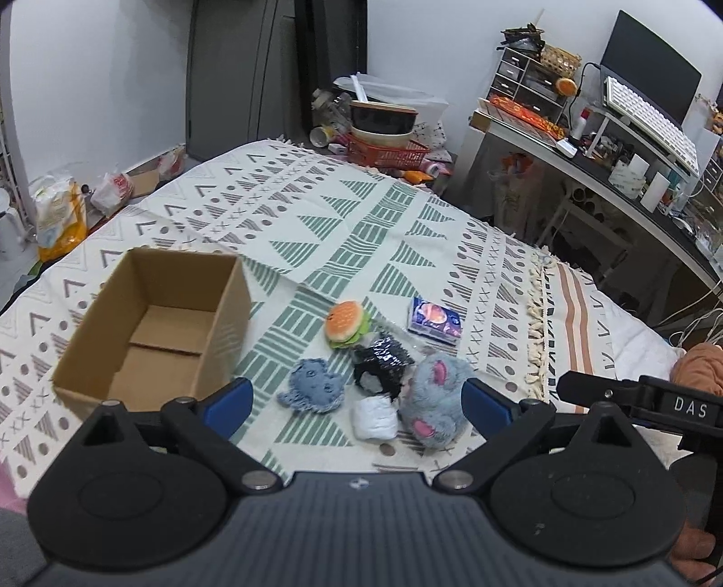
Estimate how far from the lens the surface at 525,119 is. No need to be exact.

70 centimetres.

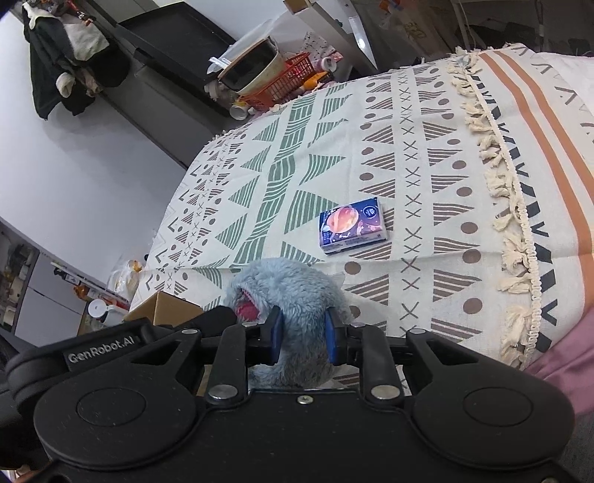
Estimate how far from the lens the surface at 437,370 is. No need to be exact.

6 centimetres.

